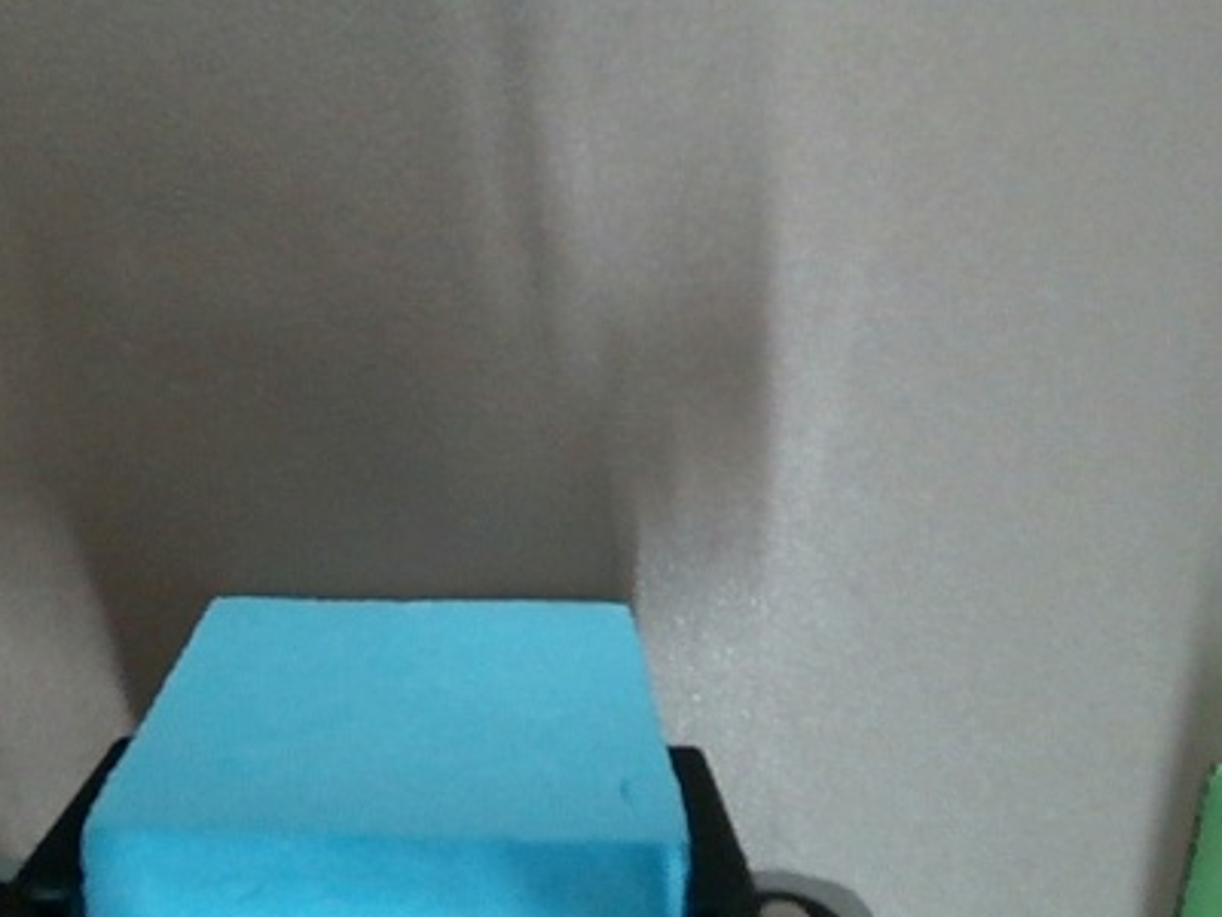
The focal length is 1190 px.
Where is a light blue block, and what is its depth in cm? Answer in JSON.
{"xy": [389, 857], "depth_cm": 12.0}
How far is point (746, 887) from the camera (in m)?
0.120
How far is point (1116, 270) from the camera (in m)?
0.164
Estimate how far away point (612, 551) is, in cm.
17.3
